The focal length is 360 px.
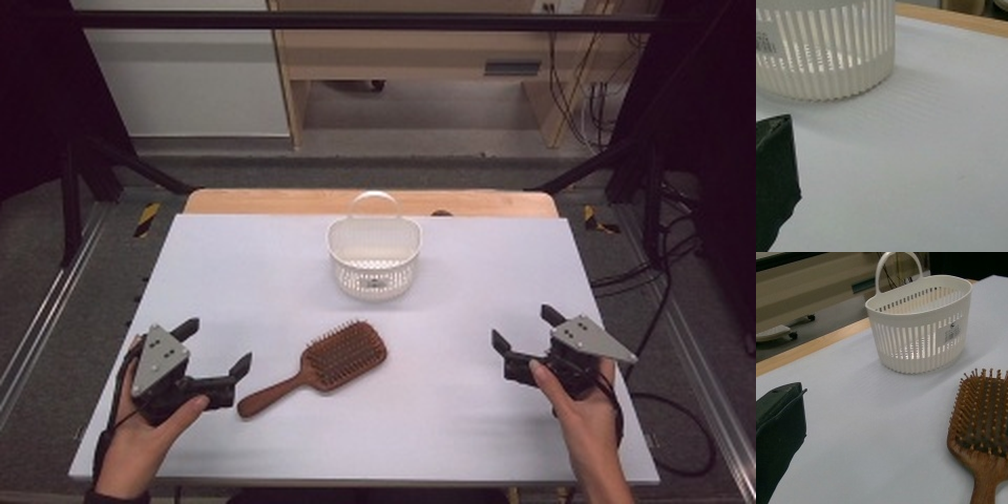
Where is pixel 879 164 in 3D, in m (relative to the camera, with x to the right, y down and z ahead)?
(-0.001, 0.026, 0.247)

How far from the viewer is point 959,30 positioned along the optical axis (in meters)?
0.410

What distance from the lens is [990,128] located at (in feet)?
0.879

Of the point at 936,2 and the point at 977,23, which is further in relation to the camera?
the point at 936,2

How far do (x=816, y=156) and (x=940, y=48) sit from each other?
0.628 ft

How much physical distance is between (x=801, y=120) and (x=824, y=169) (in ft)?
0.204

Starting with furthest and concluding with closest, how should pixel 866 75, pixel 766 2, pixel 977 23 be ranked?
pixel 977 23 → pixel 866 75 → pixel 766 2

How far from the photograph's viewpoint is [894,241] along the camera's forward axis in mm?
199

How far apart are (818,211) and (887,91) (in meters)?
0.133

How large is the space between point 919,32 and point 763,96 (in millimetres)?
190

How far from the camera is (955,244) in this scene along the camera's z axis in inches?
7.62

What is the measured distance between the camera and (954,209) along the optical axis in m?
0.212

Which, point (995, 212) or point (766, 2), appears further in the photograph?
point (766, 2)

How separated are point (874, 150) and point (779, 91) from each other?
0.345 ft

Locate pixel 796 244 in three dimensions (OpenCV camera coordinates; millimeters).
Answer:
(-45, 64, 203)

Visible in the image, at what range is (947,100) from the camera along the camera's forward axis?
301 mm

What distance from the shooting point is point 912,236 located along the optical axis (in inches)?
7.90

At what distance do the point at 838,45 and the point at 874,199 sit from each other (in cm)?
12.2

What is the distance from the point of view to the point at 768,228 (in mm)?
84

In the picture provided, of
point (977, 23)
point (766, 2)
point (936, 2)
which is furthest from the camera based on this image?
point (936, 2)

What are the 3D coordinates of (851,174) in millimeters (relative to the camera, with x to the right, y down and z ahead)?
(-19, 32, 241)

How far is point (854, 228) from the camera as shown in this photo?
209 millimetres
